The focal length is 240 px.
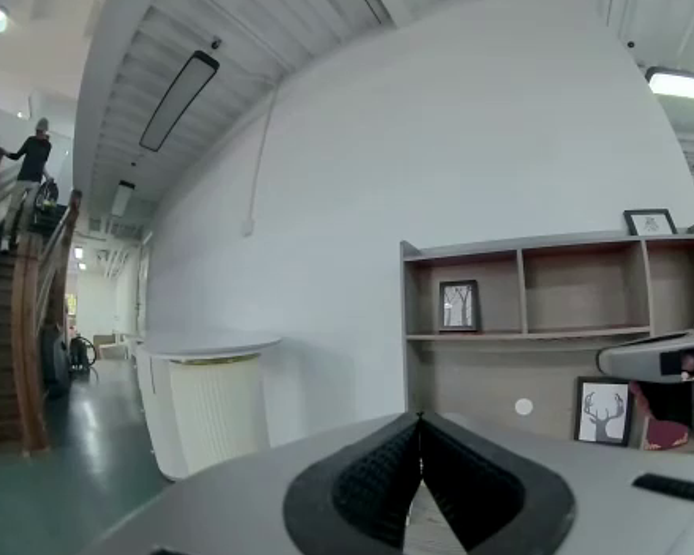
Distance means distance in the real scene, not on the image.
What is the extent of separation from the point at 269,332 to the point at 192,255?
4.235 feet

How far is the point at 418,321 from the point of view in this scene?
674mm

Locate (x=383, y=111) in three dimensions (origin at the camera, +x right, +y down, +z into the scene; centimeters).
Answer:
(12.5, -73.8, 94.1)

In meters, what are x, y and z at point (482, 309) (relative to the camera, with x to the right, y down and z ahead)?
(0.384, 0.091, 0.601)

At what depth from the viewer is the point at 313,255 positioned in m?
1.047

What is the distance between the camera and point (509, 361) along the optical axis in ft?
1.749

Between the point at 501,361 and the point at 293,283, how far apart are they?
895 millimetres

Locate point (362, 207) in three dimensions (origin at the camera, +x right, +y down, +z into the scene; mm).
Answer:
(55, -272, 922)

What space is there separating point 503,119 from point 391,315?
2.610 feet

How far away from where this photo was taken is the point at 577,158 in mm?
462

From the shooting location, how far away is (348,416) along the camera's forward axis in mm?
848

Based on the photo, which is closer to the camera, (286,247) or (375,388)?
(375,388)

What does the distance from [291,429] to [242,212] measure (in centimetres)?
125.1

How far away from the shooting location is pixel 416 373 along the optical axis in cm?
64.0

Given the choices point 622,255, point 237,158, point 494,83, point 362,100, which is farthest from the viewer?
point 237,158

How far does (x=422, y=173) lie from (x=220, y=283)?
4.568ft

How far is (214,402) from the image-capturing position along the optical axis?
584mm

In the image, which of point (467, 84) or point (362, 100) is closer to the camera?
point (467, 84)

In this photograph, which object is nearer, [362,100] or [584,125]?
[584,125]

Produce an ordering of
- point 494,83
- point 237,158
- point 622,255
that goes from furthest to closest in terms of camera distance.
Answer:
point 237,158 → point 494,83 → point 622,255

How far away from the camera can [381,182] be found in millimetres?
883

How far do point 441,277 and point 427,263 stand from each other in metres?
0.086

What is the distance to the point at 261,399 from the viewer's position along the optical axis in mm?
702
